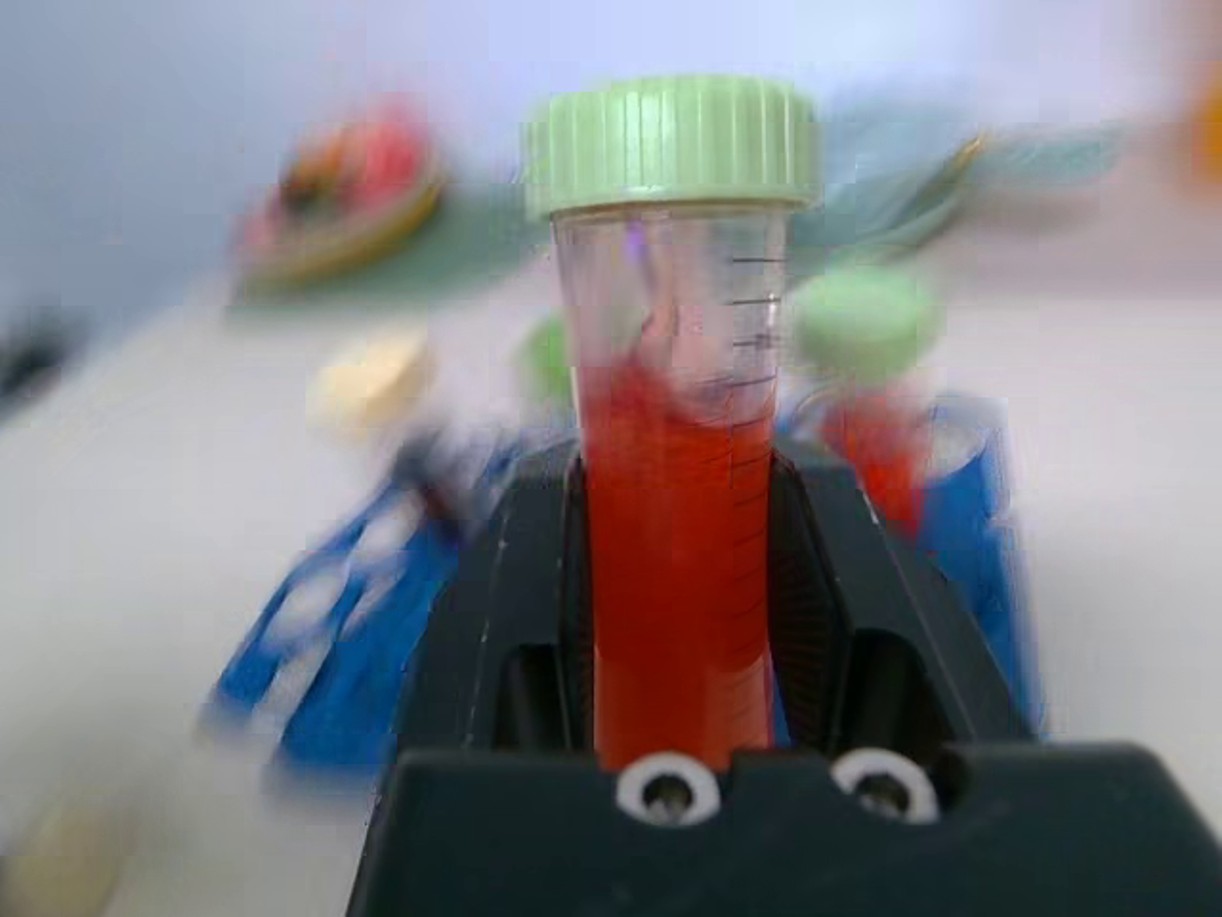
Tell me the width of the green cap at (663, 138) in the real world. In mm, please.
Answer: I'd estimate 11 millimeters.
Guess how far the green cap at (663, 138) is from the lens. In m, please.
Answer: I'd say 0.069 meters.
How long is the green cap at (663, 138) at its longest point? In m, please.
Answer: 0.029 meters or so.
